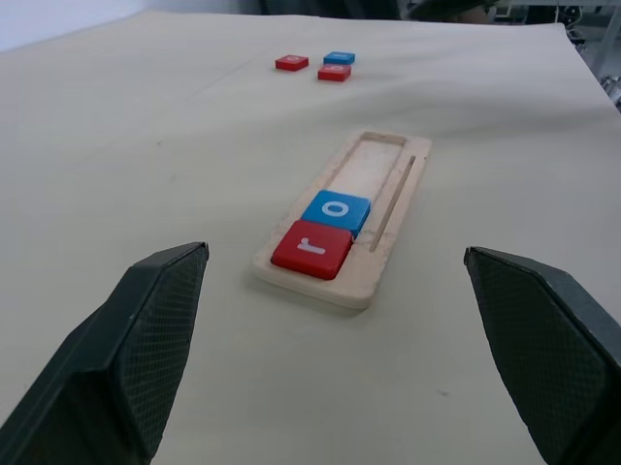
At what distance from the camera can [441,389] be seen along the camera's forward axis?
13.7cm

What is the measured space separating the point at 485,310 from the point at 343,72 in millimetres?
391

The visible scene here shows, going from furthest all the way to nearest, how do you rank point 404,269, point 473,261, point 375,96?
point 375,96 → point 404,269 → point 473,261

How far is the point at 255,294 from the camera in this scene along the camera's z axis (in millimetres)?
180

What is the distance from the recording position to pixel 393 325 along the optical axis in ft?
0.541

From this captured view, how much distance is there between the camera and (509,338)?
8.0 cm

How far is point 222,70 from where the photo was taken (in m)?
0.469

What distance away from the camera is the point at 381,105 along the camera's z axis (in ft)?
1.209

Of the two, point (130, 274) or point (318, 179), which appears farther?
point (318, 179)

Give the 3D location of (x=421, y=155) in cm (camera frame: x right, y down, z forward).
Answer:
(8.2, -6.0, 28.4)

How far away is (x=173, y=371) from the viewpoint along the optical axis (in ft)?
0.245

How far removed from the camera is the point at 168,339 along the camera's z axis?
0.239ft

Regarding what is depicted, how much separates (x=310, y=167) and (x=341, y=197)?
0.184 ft

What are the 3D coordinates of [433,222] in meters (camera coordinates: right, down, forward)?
(0.072, -0.008, 0.225)

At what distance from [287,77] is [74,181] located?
27.2 cm

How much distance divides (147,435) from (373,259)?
14.2 cm

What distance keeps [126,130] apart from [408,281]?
0.278 metres

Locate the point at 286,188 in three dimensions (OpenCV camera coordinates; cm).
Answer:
(-1.6, -3.0, 24.9)

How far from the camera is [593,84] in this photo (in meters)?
0.415

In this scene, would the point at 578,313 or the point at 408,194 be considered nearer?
the point at 578,313

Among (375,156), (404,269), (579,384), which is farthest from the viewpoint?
(375,156)

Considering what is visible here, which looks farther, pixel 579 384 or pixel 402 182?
pixel 402 182

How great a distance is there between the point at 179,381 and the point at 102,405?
0.022 meters
